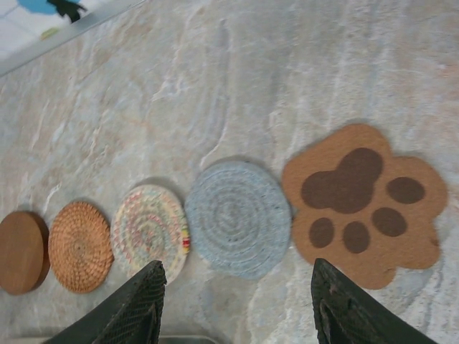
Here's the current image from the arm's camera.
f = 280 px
Which side edge of the image is the multicoloured coaster at (x=148, y=225) close to, right or left? left
Is there more horizontal room between the paw coaster at (x=368, y=203) and the right edge of the photo than between it and the left edge? no
